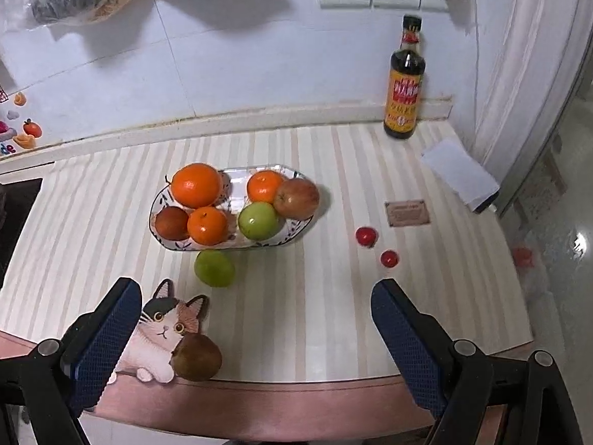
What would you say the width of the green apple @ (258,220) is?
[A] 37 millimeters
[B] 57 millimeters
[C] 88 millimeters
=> B
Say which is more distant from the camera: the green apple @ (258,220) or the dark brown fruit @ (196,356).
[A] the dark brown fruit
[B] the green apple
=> B
